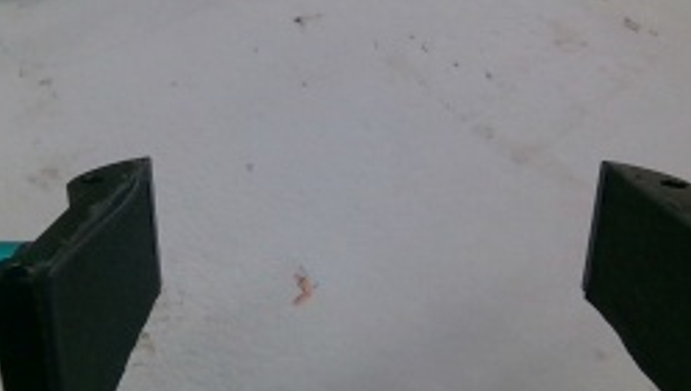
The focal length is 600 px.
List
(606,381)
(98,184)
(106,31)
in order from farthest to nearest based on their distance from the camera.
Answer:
(106,31) > (606,381) > (98,184)

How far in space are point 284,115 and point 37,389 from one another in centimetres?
17.9

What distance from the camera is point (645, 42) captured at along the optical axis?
266 mm

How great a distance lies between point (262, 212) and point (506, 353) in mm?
90

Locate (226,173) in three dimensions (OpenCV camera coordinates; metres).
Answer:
(-0.044, -0.008, 0.220)

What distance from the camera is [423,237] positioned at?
0.201 meters

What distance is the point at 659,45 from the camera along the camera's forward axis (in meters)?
0.264

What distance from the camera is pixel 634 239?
0.307 ft

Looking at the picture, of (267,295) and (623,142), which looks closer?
(267,295)

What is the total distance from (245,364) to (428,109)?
123 mm

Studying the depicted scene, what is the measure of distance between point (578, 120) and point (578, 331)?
3.60 inches

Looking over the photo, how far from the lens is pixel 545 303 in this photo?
185mm

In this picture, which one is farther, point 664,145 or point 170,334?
point 664,145

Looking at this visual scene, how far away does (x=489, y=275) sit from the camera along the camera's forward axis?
191 mm

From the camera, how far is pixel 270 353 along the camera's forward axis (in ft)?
0.573

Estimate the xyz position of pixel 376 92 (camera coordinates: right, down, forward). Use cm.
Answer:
(1.2, -4.2, 24.8)

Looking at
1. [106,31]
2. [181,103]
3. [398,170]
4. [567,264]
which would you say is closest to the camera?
[567,264]

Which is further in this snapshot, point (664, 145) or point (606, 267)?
point (664, 145)

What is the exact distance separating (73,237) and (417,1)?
0.248 m

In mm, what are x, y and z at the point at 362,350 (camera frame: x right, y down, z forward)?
(4, 44, 175)

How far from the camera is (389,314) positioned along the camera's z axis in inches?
7.19

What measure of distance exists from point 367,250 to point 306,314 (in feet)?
0.098

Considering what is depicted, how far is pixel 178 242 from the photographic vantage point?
0.200 metres
